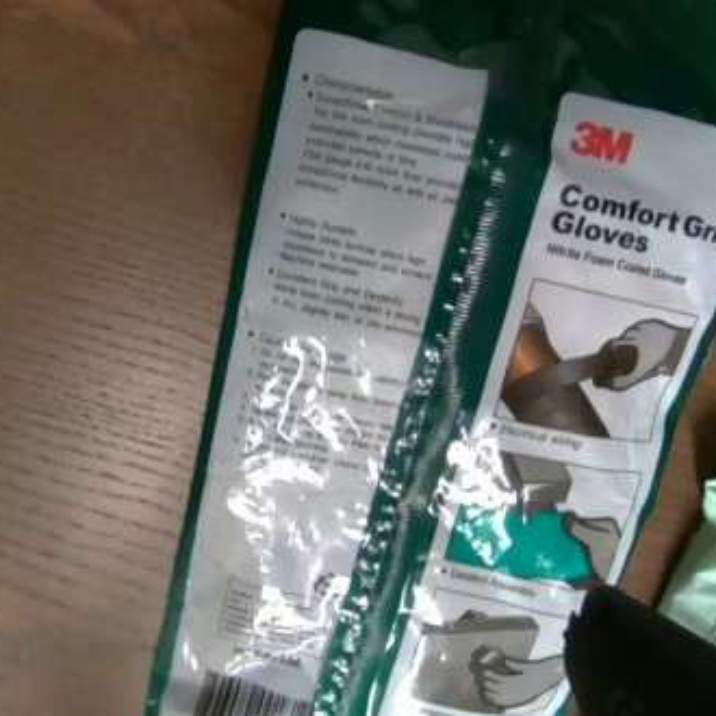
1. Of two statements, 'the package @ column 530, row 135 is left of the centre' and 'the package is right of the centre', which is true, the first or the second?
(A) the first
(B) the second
(B) the second
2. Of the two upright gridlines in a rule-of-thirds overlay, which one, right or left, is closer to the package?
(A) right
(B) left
(A) right
